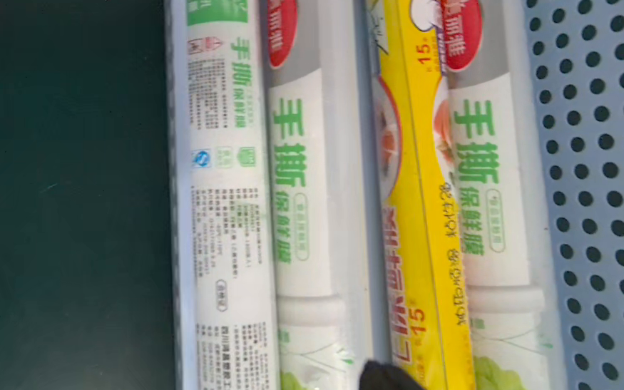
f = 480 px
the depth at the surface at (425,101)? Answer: 29.0 cm.
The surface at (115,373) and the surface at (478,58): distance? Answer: 26.2 cm.
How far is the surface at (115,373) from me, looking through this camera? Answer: 25.8 cm.
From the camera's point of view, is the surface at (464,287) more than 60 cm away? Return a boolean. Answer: False
